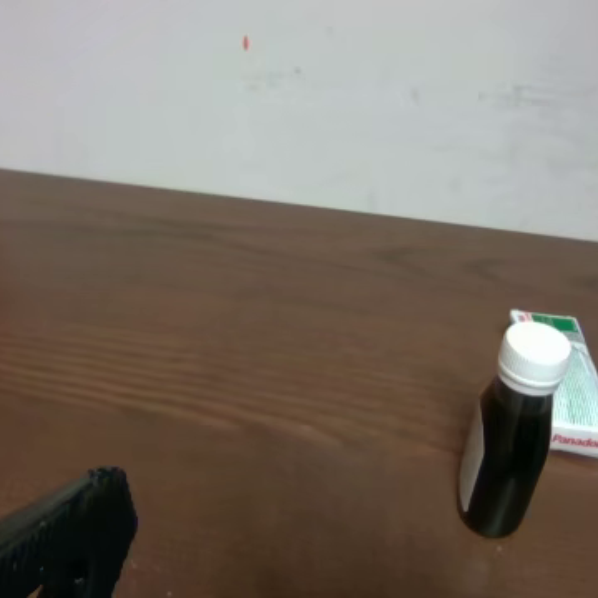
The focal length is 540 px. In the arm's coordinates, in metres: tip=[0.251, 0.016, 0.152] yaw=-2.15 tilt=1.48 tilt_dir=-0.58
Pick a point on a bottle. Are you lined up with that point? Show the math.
Bottle: at (507, 449)
Spot straight below the gripper: below the image
Gap right in the image ~ 0.072 m
Gap up in the image ~ 0.114 m
Image right, in the arm's axes = (cos(yaw), sin(yaw)) = (cos(-2.15), sin(-2.15)) = (-0.547, -0.837)
Image up, in the arm's axes = (-sin(yaw), cos(yaw)) = (0.837, -0.547)
Move = gap right * image right + gap up * image up = 0.072 * (-0.547, -0.837) + 0.114 * (0.837, -0.547) = (0.056, -0.123) m
Goal = tip + move = (0.251, 0.016) + (0.056, -0.123) = (0.307, -0.107) m
Length of the move = sqrt(0.056**2 + (-0.123)**2) = 0.135 m
Lined up (within 0.02 m)? 0.135 >= 0.02, so no
